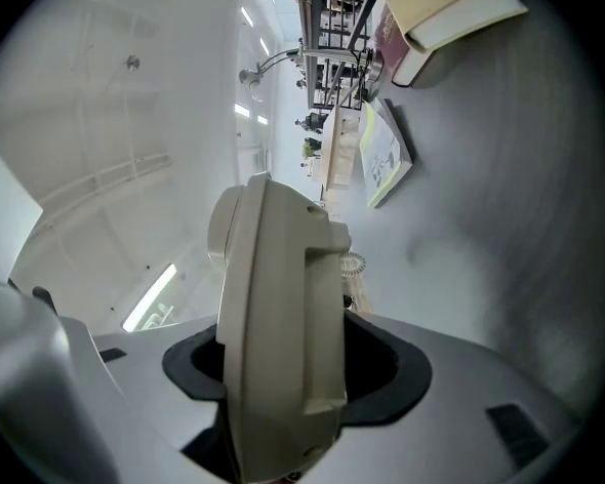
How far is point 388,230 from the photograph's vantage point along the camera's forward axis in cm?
34.9

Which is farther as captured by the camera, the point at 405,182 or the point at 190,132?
the point at 190,132

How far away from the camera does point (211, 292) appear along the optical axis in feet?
11.309

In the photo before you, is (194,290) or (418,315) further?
(194,290)

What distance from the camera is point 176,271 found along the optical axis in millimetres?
2320

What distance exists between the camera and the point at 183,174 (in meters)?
2.246

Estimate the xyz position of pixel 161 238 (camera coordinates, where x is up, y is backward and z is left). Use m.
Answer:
(0.046, -2.210, 2.580)

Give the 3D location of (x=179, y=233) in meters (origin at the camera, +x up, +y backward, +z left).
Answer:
(0.166, -2.689, 2.557)

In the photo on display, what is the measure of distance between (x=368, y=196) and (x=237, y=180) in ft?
8.746

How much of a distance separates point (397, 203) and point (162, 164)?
3.380m

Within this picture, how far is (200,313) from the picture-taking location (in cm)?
296.7

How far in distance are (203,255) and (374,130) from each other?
4092 mm

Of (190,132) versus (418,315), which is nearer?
(418,315)

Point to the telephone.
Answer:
[277, 315]

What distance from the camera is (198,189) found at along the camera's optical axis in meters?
2.441

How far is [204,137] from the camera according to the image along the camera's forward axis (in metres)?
1.950

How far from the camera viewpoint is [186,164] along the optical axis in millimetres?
2150

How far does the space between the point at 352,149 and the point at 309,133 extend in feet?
10.835
